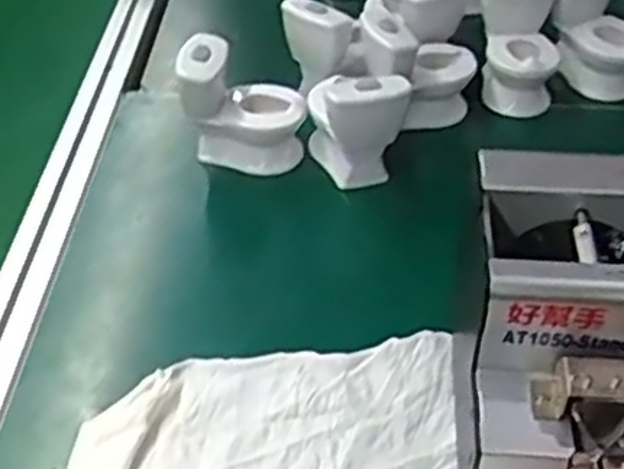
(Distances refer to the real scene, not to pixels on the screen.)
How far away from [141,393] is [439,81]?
395mm

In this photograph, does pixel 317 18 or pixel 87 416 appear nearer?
pixel 87 416

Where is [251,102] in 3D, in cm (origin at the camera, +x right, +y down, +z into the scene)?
(-5.0, -10.9, 75.4)

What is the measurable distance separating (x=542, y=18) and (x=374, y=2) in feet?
0.532

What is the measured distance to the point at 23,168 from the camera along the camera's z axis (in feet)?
2.508

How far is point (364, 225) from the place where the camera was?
0.757 m

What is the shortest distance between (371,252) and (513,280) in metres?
0.294

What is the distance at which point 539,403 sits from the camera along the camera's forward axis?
0.488m

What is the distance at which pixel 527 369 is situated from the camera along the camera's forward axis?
19.59 inches

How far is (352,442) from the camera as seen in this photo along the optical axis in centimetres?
55.9

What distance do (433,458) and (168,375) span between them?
0.584ft

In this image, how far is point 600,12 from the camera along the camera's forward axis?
2.916 ft

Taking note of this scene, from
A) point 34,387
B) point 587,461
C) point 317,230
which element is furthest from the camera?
point 317,230

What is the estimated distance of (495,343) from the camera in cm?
48.8

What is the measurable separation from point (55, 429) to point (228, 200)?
0.856 feet

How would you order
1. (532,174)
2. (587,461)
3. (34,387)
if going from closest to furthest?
(587,461)
(532,174)
(34,387)

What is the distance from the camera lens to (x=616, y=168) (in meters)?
0.541

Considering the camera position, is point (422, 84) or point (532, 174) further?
point (422, 84)

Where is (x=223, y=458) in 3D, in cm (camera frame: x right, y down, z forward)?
(-5.4, 13.8, 55.4)

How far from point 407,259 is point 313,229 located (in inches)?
3.28

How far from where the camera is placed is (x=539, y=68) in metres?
0.813

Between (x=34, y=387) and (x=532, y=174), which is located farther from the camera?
(x=34, y=387)

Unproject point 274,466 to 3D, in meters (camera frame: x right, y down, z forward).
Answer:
(-0.023, 0.142, 0.548)
